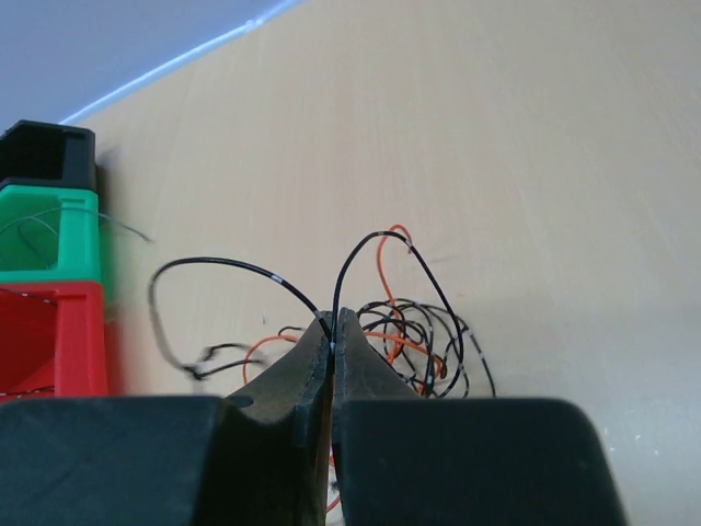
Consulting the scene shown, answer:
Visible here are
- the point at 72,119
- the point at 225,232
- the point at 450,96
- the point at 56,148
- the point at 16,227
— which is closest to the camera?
the point at 450,96

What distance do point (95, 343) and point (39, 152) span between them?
29.9cm

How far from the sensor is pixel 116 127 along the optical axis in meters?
0.526

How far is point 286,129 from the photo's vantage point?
1.197 feet

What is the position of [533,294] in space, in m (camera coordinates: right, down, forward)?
(0.088, 0.014, 0.210)

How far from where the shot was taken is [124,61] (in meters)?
0.564

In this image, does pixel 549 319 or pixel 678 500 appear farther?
pixel 549 319

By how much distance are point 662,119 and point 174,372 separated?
32.5cm

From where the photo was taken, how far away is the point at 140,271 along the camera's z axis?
1.188 ft

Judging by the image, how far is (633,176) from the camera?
0.706 feet

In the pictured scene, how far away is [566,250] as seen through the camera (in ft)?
0.698

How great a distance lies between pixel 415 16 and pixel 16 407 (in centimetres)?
40.3

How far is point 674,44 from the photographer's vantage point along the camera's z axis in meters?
0.241

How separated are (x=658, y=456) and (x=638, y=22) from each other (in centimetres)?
24.7

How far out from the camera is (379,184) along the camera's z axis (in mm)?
288

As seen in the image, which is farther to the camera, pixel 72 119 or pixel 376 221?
pixel 72 119

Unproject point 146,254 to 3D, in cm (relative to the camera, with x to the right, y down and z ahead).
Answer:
(-17.7, -1.0, 37.0)
